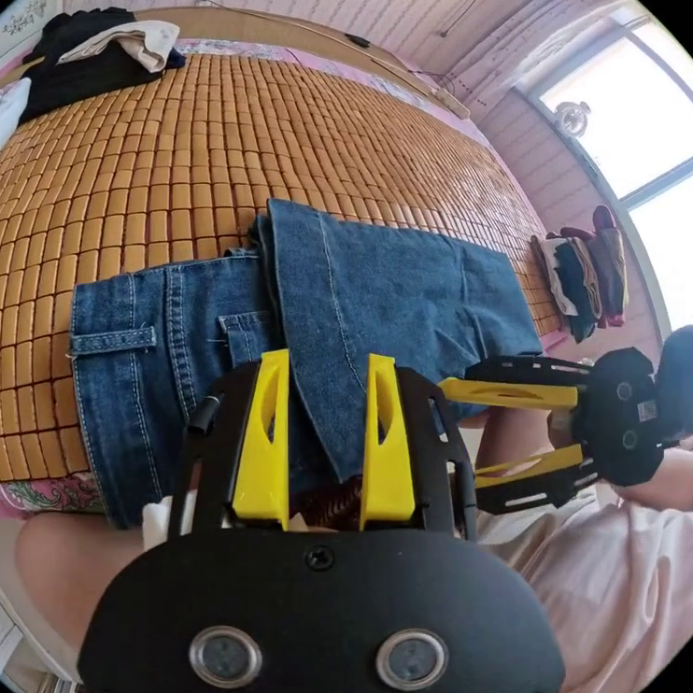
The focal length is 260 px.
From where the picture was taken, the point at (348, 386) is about 28 centimeters away.
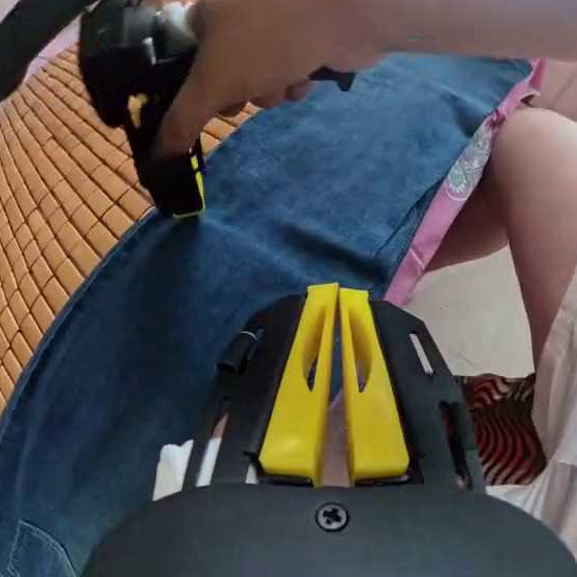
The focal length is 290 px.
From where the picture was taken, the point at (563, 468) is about 13 centimeters away.
